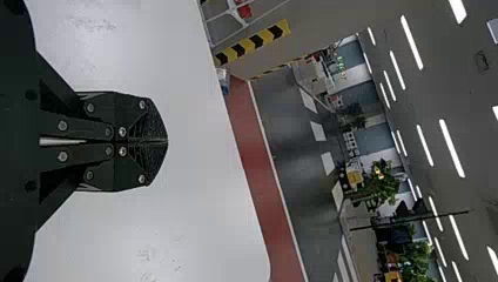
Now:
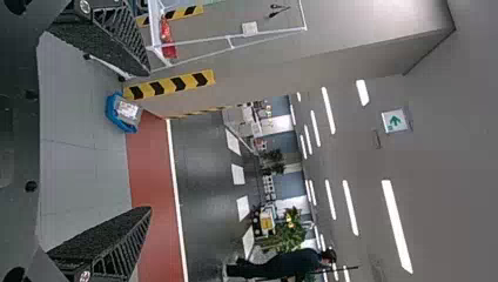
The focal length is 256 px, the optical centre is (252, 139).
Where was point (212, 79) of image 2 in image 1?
[286, 28]
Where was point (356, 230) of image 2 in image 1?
[462, 172]
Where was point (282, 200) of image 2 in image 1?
[367, 155]
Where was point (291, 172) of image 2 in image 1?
[374, 124]
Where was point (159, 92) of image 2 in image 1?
[241, 53]
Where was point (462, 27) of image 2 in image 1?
out of view
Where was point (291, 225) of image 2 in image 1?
[382, 176]
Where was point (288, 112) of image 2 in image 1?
[362, 61]
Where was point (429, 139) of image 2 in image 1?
out of view
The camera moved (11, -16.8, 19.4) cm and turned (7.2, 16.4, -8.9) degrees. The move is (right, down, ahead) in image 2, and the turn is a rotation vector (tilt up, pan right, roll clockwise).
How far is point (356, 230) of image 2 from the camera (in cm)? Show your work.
Match in image 1: (462, 172)
Lens distortion: small
Without the rotation = (462, 172) rotated by (-7.2, -16.4, 8.9) degrees = (356, 220)
Disparity in y = 220 - 230 = -10 px
Pixels from centre = 220 - 139 = 81 px
Depth = (focal length · move down - pixels from centre · move ahead) / disparity = (256 · (-16.8) - 81 · 19.4) / (-10) = (-4300.8 - 1571.4) / (-10) = -5872.2 / (-10) = 587.2 cm
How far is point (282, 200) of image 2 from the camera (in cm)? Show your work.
Match in image 1: (367, 155)
Lens distortion: small
Without the rotation = (367, 155) rotated by (-7.2, -16.4, 8.9) degrees = (283, 196)
Disparity in y = 196 - 200 = -4 px, too small to triangulate
Depth by eye ≈ 1349.2 cm
